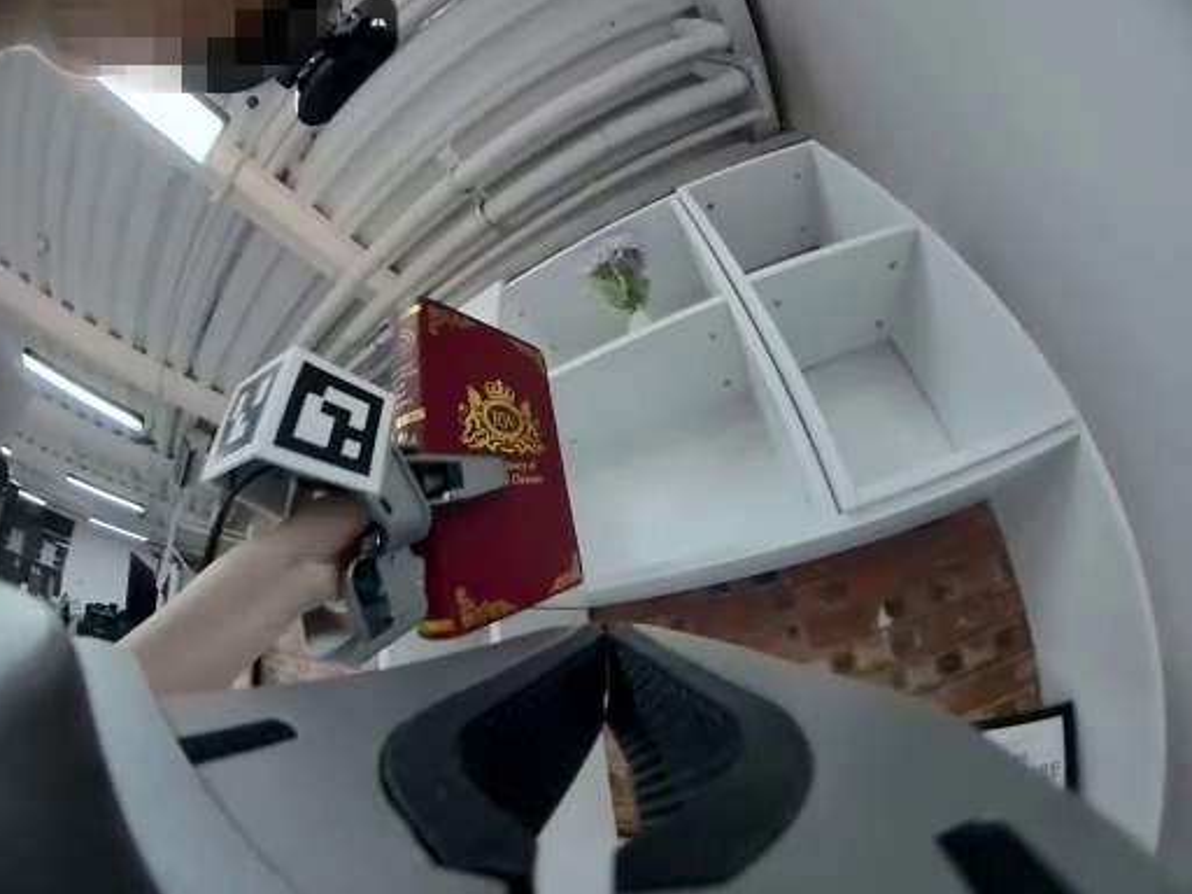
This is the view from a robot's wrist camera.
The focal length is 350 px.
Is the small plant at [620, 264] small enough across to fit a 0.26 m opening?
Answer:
Yes
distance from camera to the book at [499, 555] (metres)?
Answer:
Approximately 0.265 m
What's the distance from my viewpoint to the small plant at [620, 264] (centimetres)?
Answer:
Approximately 58.5 cm
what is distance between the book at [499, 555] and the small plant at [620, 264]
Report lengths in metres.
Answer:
Approximately 0.547 m
